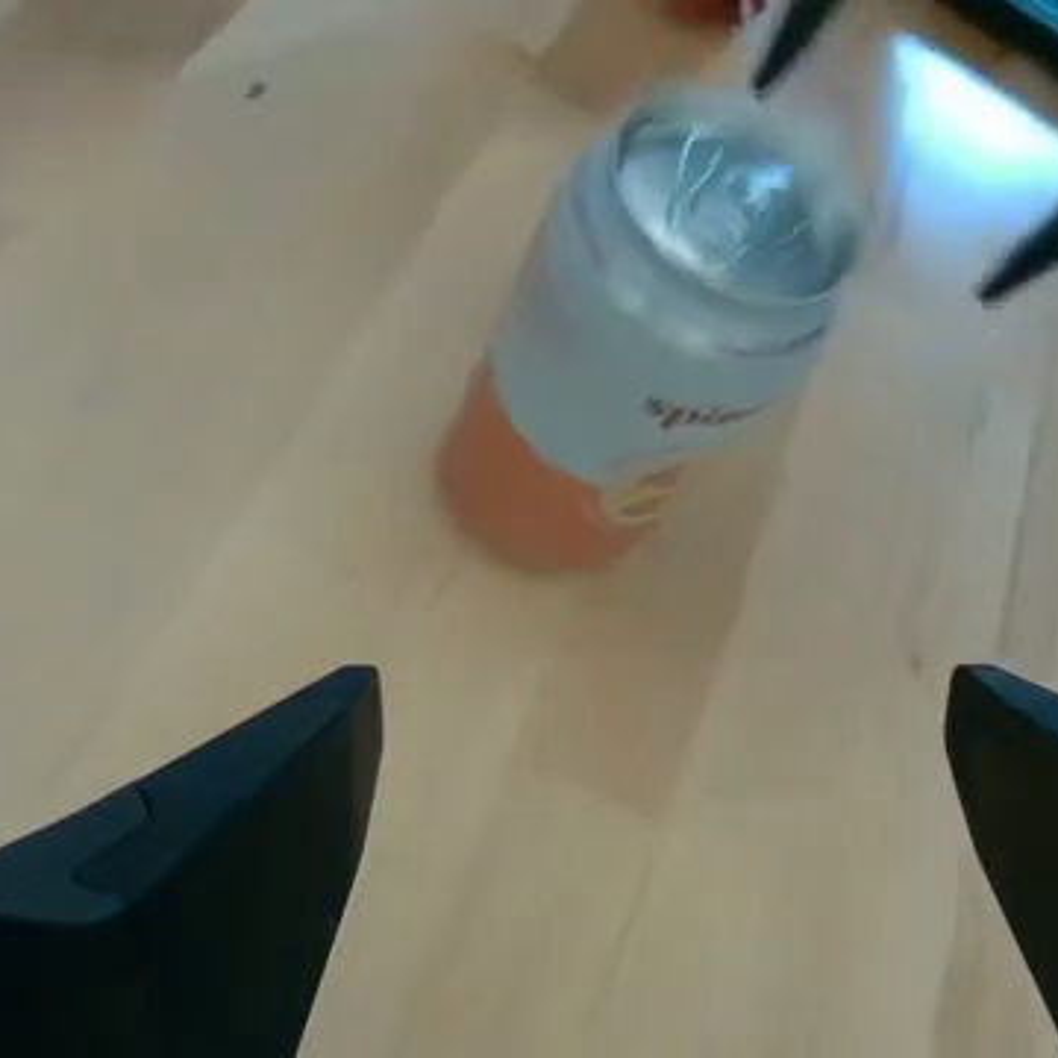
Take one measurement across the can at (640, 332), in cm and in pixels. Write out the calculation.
Real size: about 6.2 cm
Endpoints: (519, 278), (782, 395)
Size in the image = sqrt((782 - 519)^2 + (395 - 278)^2) = 288 px
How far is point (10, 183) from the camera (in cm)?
26.8
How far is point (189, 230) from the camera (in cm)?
28.1
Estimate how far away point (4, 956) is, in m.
0.047
